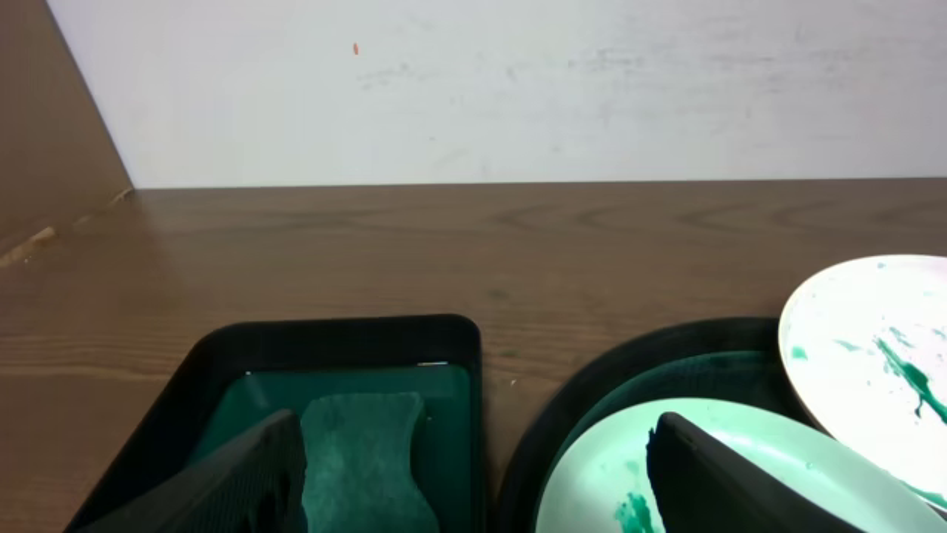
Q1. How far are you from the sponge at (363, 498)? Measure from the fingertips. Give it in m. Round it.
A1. 0.17

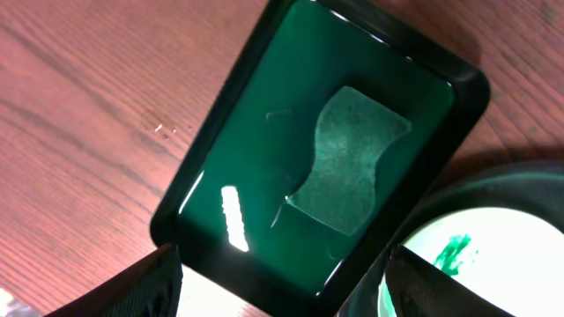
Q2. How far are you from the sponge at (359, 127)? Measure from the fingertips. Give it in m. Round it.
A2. 0.17

